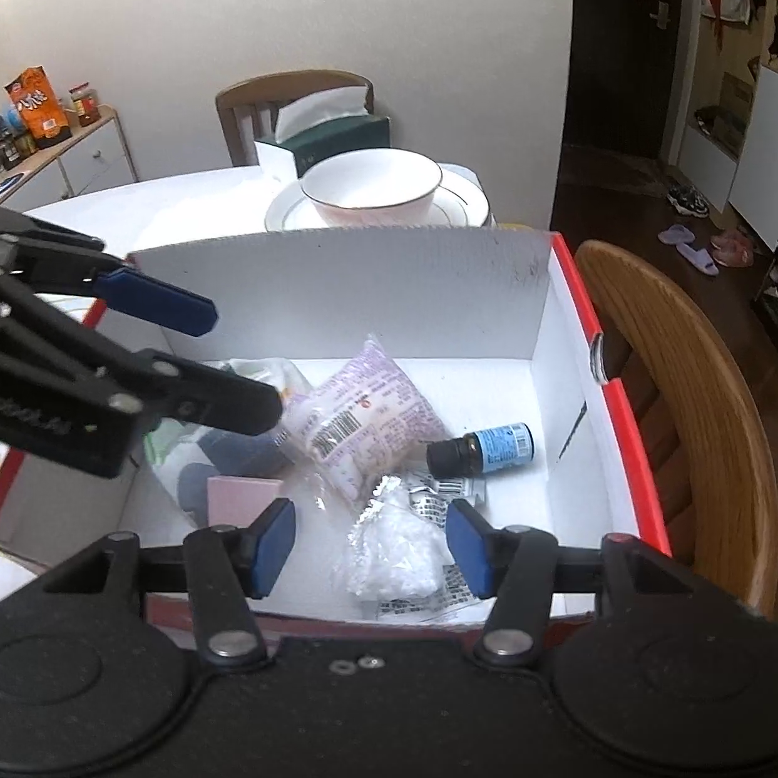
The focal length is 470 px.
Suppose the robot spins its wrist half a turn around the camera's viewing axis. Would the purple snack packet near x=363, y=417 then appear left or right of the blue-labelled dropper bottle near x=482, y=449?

Right.

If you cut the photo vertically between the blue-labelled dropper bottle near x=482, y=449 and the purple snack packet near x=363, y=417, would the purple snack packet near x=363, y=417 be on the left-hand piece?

Yes.

